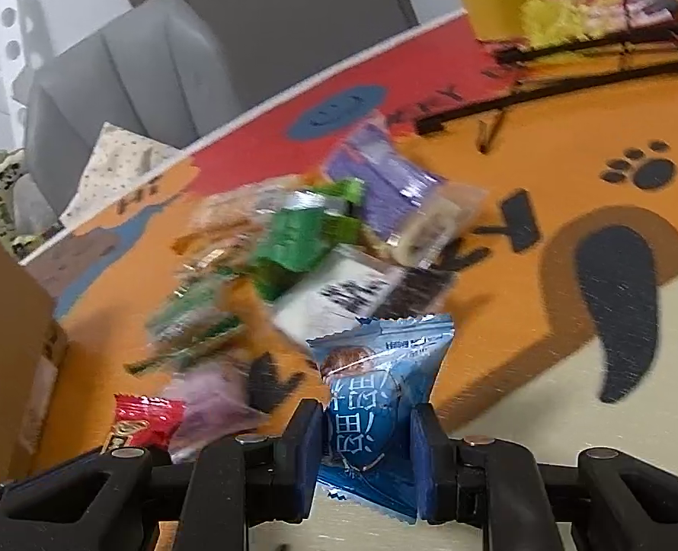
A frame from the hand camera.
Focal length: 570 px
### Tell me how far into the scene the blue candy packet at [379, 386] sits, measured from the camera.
0.138 m

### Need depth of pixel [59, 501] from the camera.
0.078 m

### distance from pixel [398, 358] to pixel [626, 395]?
0.093 m

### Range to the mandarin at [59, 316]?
I can't find the mandarin in this picture.

